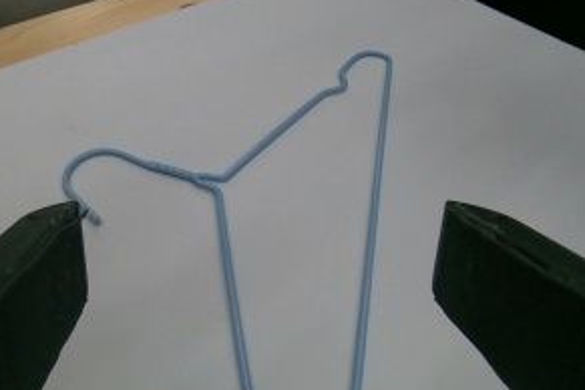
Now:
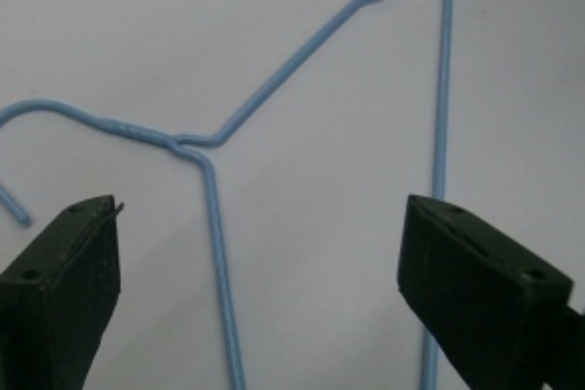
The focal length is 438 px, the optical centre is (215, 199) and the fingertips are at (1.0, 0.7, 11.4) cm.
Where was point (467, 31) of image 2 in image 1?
[399, 114]
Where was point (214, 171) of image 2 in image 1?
[223, 197]
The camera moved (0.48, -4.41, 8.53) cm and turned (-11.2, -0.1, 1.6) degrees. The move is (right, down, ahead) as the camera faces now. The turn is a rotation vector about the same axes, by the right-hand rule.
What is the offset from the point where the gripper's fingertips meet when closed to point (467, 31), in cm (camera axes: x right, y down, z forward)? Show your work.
In image 1: (399, 114)
Lens distortion: small
Corrected for the turn = (399, 114) rotated by (11.2, 0.1, -1.6) degrees = (407, 15)
Parallax in x = 407 - 467 = -60 px
Pixels from centre = 407 - 215 = 192 px
Depth = (focal length * move right - pixels from centre * move ahead) / parallax = (438 * 0.48 - 192 * 8.53) / (-60) = (210.24 - 1637.76) / (-60) = -1427.52 / (-60) = 23.8 cm
Right of the camera = (x - centre x) * depth / focal length = (467 - 215) * 23.8 / 438 = 13.7 cm
Down from the camera = (y - centre y) * depth / focal length = (31 - 199) * 23.8 / 438 = -9.1 cm
From the fingertips = (right, down, depth) - fingertips = (13.7, -9.1, 23.8) - (1.0, 0.7, 11.4) = (12.7, -9.8, 12.4) cm
Between the fingers? no
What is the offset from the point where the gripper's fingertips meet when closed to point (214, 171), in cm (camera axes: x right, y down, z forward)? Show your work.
In image 1: (223, 197)
Lens distortion: small
Corrected for the turn = (223, 197) rotated by (11.2, 0.1, -1.6) degrees = (223, 110)
Parallax in y = 110 - 171 = -61 px
Pixels from centre = 110 - 199 = -89 px
Depth = (focal length * move down - pixels from centre * move ahead) / parallax = (438 * (-4.41) - (-89) * 8.53) / (-61) = (-1931.58 - (-759.17)) / (-61) = -1172.41 / (-61) = 19.2 cm
Right of the camera = (x - centre x) * depth / focal length = (214 - 215) * 19.2 / 438 = 0.0 cm
Down from the camera = (y - centre y) * depth / focal length = (171 - 199) * 19.2 / 438 = -1.2 cm
From the fingertips = (right, down, depth) - fingertips = (0.0, -1.2, 19.2) - (1.0, 0.7, 11.4) = (-1.0, -1.9, 7.8) cm
Between the fingers? no
